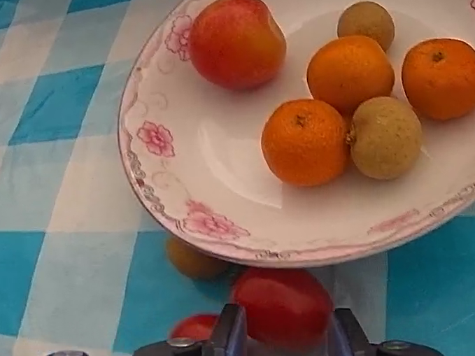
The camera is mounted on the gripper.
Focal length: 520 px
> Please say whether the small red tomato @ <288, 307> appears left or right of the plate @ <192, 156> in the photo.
right
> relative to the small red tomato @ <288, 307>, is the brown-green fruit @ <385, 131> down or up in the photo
up
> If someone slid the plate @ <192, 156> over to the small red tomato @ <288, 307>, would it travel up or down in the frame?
down
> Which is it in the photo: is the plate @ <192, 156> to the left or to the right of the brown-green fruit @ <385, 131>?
left
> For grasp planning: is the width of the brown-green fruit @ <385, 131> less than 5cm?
yes
